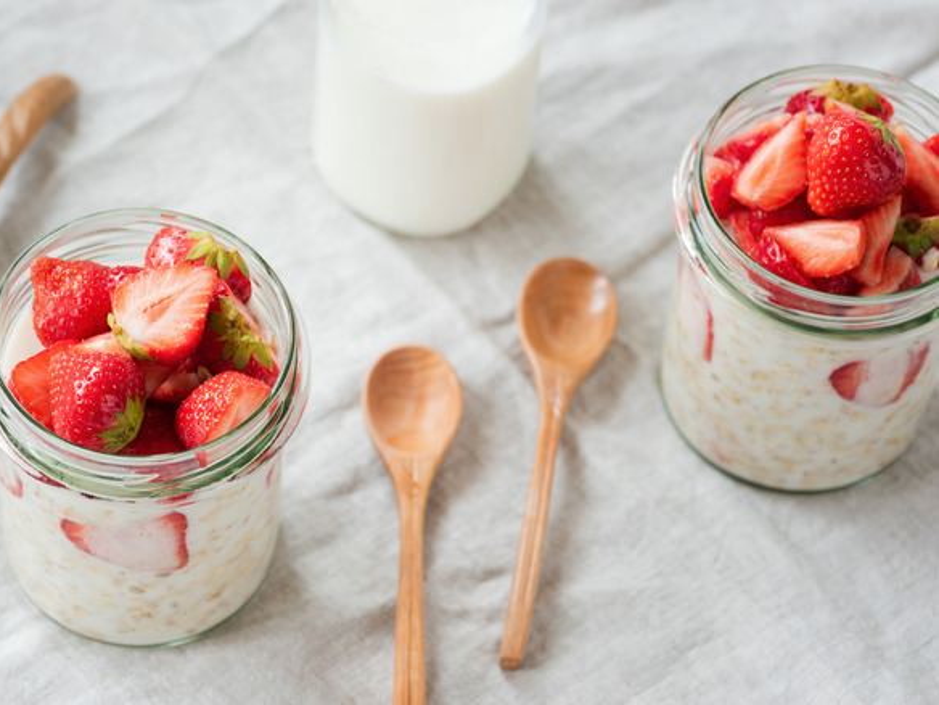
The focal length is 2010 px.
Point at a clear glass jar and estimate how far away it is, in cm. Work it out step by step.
Position in the image: (135, 496)
Edges: (94, 216), (161, 644)
Size in pixels = sqrt((161 - 94)**2 + (644 - 216)**2) = 433 px
Actual size ~ 12.8 cm
Depth = focal length * actual size / size in pixels = 2010 * 12.8 / 433 = 59.4 cm
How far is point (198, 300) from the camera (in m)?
0.557
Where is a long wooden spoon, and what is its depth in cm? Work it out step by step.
Position in the image: (557, 367)
Edges: (512, 667), (576, 261)
Size in pixels = sqrt((576 - 512)**2 + (667 - 261)**2) = 411 px
Actual size ~ 14.5 cm
Depth = focal length * actual size / size in pixels = 2010 * 14.5 / 411 = 70.9 cm
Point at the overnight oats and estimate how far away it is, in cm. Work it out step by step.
Position in the image: (140, 422)
Edges: (137, 210), (140, 644)
Size in pixels = sqrt((140 - 137)**2 + (644 - 210)**2) = 434 px
Actual size ~ 12.4 cm
Depth = focal length * actual size / size in pixels = 2010 * 12.4 / 434 = 57.4 cm
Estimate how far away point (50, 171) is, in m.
0.756
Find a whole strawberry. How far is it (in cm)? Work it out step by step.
Position in the image: (852, 163)
Edges: (833, 214), (869, 115)
Size in pixels = sqrt((869 - 833)**2 + (214 - 115)**2) = 105 px
Actual size ~ 3.1 cm
Depth = focal length * actual size / size in pixels = 2010 * 3.1 / 105 = 59.3 cm
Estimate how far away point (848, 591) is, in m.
0.666
